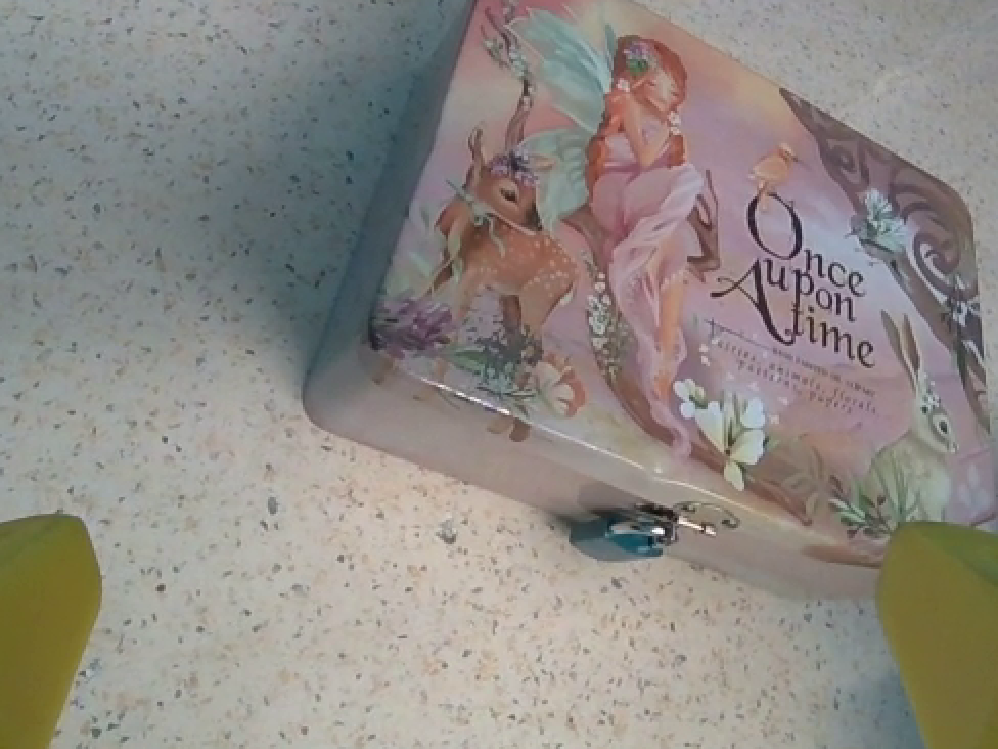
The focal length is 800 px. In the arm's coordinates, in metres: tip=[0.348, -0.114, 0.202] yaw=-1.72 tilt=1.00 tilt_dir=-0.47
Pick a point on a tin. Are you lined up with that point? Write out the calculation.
Tin: at (639, 248)
Where the gripper would land if lowered vertically: (222, 614)
Error right in the picture ≈ 0.104 m
Error up in the picture ≈ 0.110 m
Picture right, in the arm's axes = (cos(yaw), sin(yaw)) = (cos(-1.72), sin(-1.72)) = (-0.149, -0.989)
Picture up, in the arm's axes = (-sin(yaw), cos(yaw)) = (0.989, -0.149)
Move = error right × picture right + error up × picture up = 0.104 × (-0.149, -0.989) + 0.110 × (0.989, -0.149) = (0.093, -0.119) m
New position = tip + move = (0.348, -0.114) + (0.093, -0.119) = (0.441, -0.233) m
Length of the move = √(0.093² + (-0.119)²) = 0.151 m
Lined up (within 0.02 m)? 0.151 ≥ 0.02, so no
